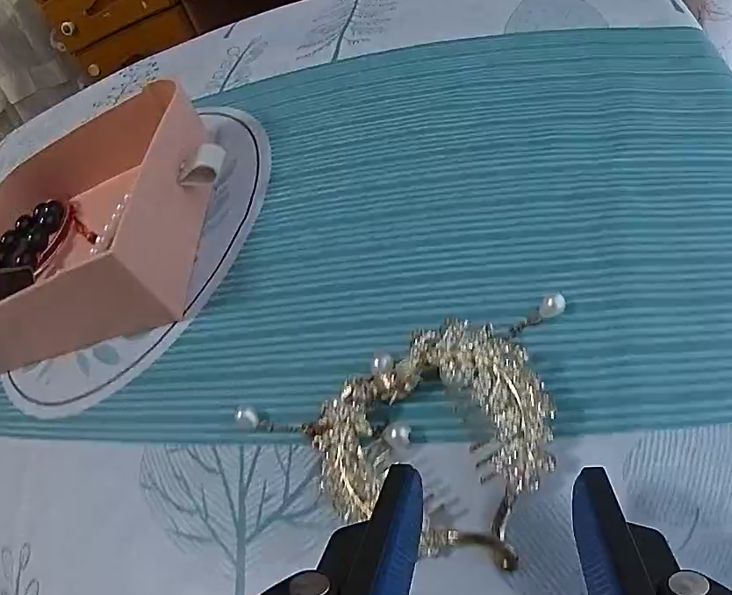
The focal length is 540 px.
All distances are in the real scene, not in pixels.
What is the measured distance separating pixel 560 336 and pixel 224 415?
121 millimetres

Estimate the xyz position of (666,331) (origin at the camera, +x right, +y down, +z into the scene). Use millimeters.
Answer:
(94, 9, 151)

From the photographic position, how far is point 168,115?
0.235 m

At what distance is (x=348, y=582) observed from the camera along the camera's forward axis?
3.09 inches

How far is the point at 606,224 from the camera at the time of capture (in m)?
0.181

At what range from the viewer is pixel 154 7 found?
890 mm

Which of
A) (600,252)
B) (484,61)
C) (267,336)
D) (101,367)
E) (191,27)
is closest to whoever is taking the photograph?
(600,252)

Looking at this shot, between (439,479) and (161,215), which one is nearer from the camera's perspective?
(439,479)

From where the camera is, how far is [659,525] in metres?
0.121

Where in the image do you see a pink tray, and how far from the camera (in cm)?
(139, 286), 20.4 cm

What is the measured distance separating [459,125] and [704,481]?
0.181m

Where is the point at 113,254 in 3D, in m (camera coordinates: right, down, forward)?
(-0.096, -0.018, 0.187)

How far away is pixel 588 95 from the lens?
22.6 cm

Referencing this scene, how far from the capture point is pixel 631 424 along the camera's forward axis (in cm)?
14.0

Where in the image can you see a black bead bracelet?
(30, 229)

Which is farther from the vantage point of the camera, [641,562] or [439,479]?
[439,479]

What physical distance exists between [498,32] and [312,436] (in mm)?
241

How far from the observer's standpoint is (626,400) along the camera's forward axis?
14.4 cm
